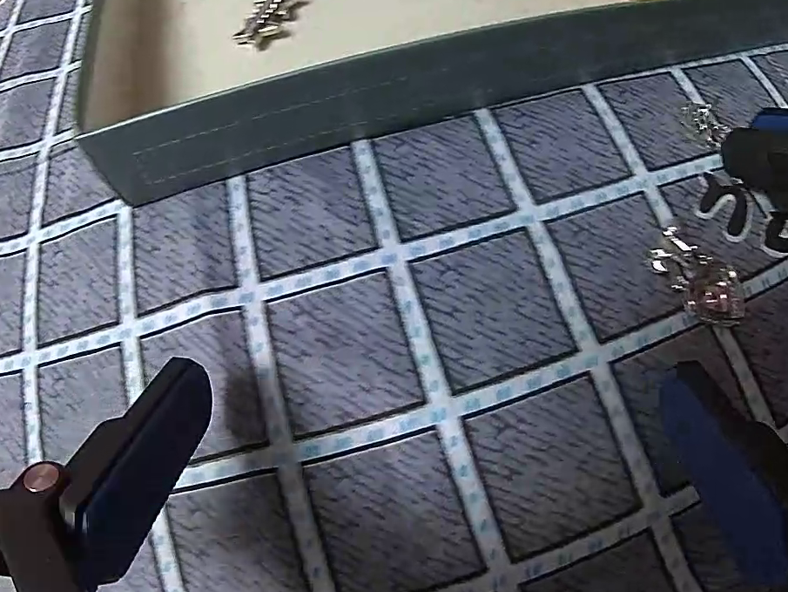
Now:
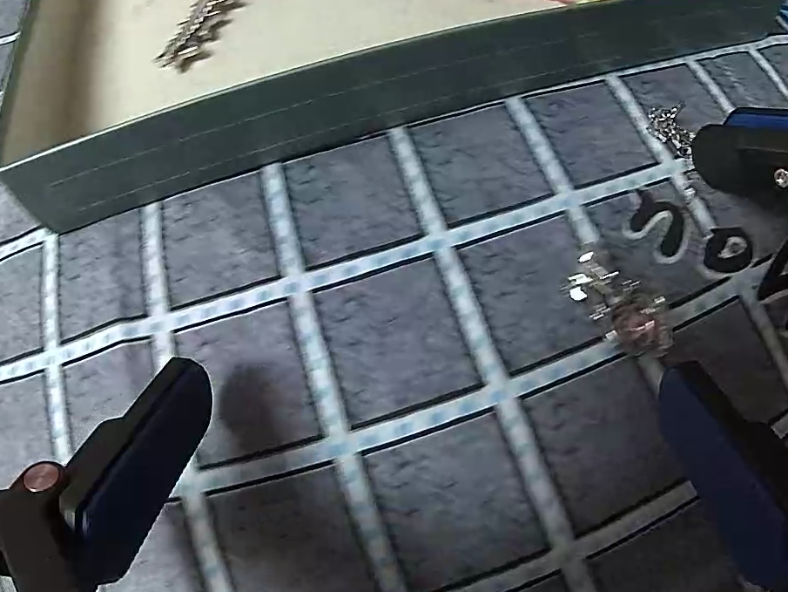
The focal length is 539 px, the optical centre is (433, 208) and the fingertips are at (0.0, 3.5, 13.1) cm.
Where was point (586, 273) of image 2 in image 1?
[666, 248]
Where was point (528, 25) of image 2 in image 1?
[597, 18]
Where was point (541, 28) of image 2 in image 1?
[609, 20]
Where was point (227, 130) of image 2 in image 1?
[315, 106]
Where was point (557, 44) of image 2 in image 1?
[625, 36]
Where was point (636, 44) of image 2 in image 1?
[695, 38]
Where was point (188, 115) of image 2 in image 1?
[277, 90]
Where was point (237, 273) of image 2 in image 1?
[331, 244]
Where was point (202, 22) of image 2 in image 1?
[280, 2]
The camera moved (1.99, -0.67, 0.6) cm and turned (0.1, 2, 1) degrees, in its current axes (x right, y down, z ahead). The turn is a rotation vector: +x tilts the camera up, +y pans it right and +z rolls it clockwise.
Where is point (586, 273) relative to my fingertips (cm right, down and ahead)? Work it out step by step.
Match in image 1: (666, 248)
Lens distortion: too large to triangulate
Depth ≈ 13.8 cm
Right of the camera ≈ 4.1 cm
Down from the camera ≈ 1.7 cm
Offset = (right, down, depth) − fingertips = (4.1, 1.7, 13.8) − (0.0, 3.5, 13.1) = (4.1, -1.8, 0.7) cm
Would the fingertips close on that exact spot? maybe
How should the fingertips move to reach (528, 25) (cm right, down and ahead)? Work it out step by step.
Match in image 1: (597, 18)
Lens distortion: too large to triangulate
Depth ≈ 14.2 cm
Right of the camera ≈ 2.6 cm
Down from the camera ≈ -5.1 cm
Offset = (right, down, depth) − fingertips = (2.6, -5.1, 14.2) − (0.0, 3.5, 13.1) = (2.6, -8.6, 1.1) cm
Would the fingertips close on that exact spot? no
